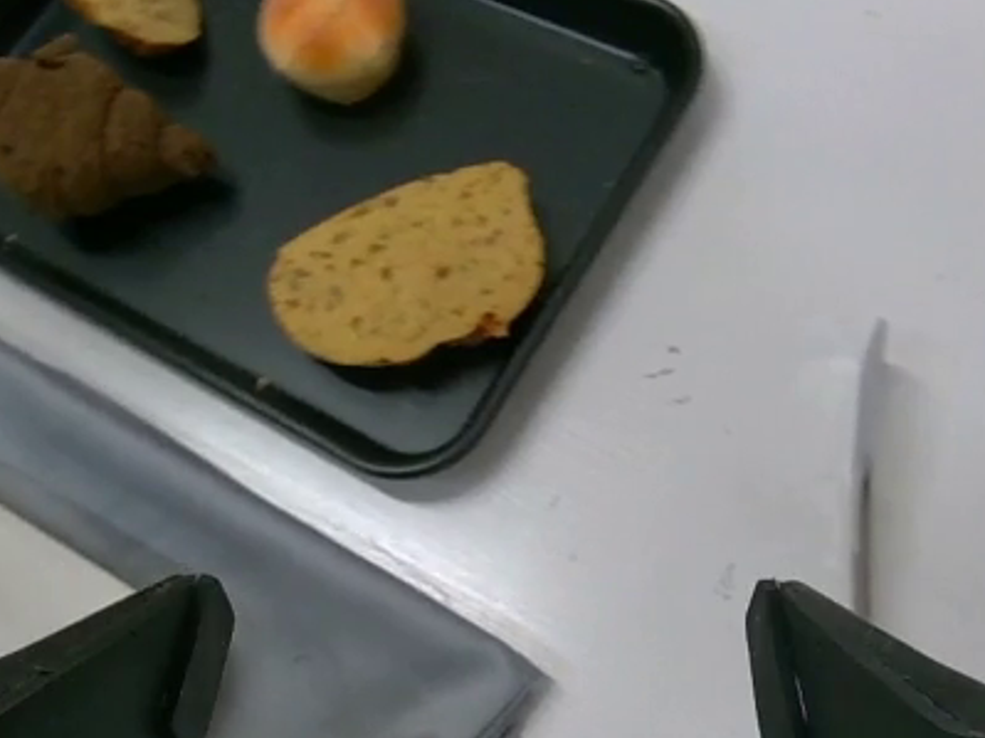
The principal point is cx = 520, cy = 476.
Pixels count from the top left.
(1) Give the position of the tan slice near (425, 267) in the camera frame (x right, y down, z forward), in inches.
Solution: (-1.5, -3.3, 15.2)
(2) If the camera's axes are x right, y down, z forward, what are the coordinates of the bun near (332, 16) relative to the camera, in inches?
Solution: (-3.2, -7.8, 16.2)
